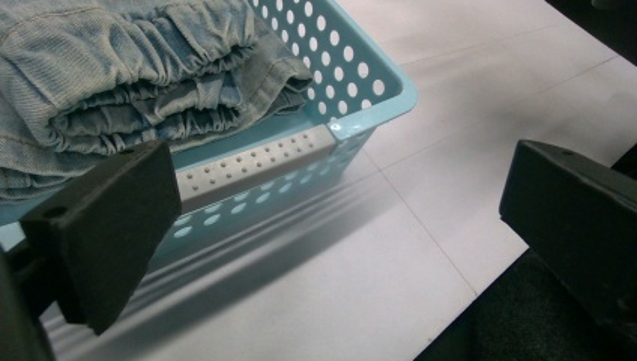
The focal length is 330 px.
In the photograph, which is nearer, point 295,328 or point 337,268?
point 295,328

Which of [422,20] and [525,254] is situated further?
[422,20]

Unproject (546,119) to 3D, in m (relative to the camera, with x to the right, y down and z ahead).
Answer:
(0.251, -0.067, 0.357)

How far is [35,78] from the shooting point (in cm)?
14.1

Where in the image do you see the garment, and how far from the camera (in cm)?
(137, 68), 16.1 cm

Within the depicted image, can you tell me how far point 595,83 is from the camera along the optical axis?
44.1 centimetres

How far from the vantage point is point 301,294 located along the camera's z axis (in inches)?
7.14

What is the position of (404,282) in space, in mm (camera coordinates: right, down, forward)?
(54, 63, 204)

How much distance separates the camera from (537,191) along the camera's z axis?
0.246 ft

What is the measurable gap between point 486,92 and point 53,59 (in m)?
0.366

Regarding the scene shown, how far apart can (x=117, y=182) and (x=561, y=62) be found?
1.847ft

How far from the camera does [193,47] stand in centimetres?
18.0

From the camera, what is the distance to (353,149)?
0.197 metres

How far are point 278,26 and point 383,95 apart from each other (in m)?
0.110

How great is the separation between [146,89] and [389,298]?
0.184 meters

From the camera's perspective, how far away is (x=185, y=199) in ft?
0.341

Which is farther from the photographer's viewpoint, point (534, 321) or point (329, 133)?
point (534, 321)

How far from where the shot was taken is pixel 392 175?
0.248 m
